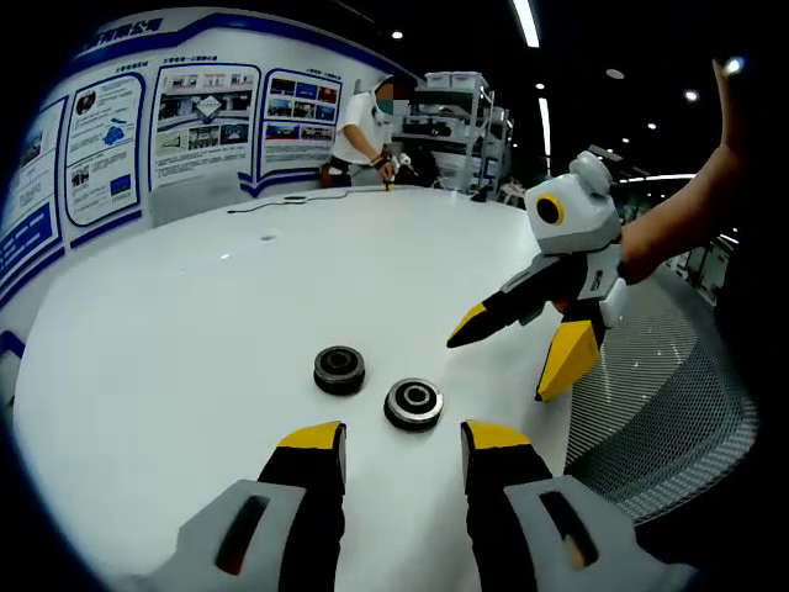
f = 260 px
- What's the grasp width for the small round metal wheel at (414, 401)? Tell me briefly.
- Looks like 4.0cm.
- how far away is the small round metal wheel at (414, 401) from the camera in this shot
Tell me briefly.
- About 18.2cm from the camera.
